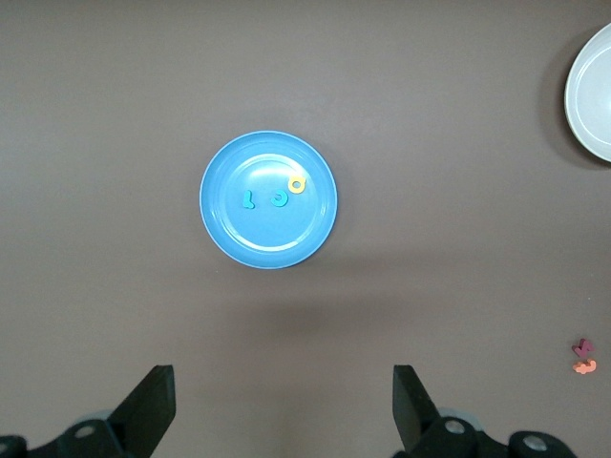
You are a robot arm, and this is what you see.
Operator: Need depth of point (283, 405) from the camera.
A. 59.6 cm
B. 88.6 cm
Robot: A. 59.6 cm
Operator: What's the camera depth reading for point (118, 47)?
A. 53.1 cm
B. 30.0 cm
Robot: A. 53.1 cm
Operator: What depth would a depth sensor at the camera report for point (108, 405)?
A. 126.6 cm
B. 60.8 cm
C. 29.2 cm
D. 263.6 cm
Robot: B. 60.8 cm
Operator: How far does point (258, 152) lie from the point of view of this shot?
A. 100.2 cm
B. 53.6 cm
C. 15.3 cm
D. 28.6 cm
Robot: B. 53.6 cm
